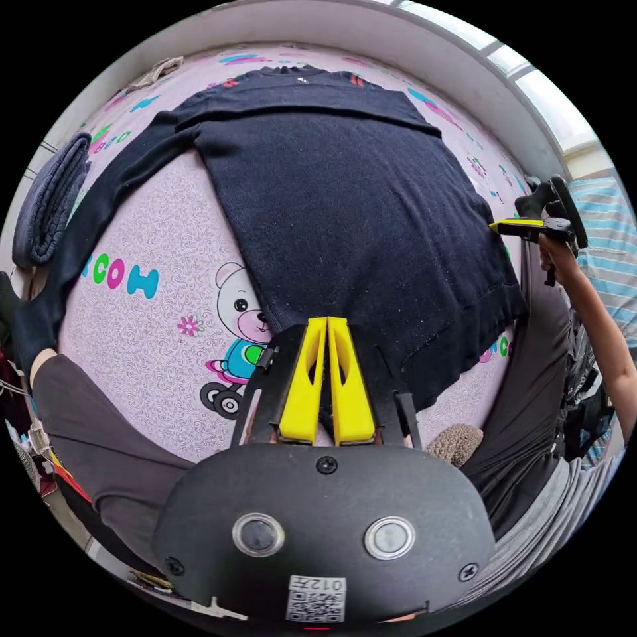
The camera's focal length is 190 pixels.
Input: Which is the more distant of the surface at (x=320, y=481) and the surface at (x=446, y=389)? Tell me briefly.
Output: That would be the surface at (x=446, y=389).
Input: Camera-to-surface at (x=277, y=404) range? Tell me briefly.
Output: Estimated at 7.1 centimeters.
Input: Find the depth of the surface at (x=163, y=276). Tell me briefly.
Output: 15.9 centimeters, roughly.
